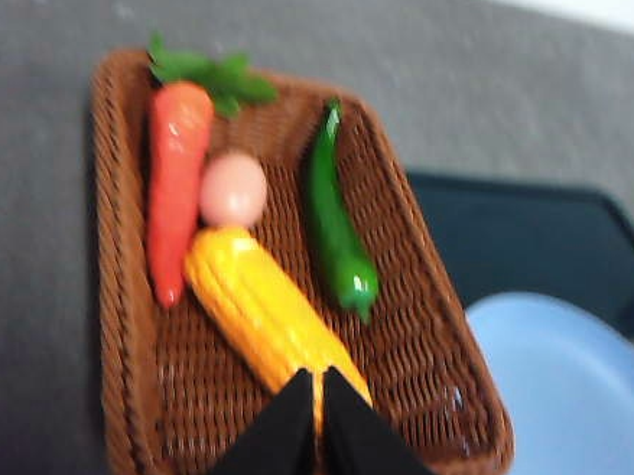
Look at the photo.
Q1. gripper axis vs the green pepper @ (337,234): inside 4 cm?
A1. no

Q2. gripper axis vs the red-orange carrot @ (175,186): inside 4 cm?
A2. no

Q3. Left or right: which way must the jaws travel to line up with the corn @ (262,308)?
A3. left

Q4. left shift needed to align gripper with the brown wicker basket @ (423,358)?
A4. no

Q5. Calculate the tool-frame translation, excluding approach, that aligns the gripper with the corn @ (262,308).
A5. left by 3.0 cm; down by 8.5 cm

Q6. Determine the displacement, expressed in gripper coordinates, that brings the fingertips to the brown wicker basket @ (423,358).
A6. right by 5.9 cm; down by 13.2 cm; forward by 22.2 cm

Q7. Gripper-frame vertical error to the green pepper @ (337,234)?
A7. down by 7.8 cm

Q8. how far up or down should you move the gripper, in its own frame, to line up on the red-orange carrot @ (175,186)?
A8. down by 4.0 cm

